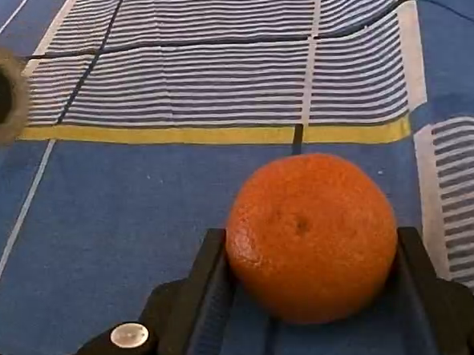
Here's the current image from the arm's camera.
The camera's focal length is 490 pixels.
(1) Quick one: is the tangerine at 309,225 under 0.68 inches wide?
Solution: no
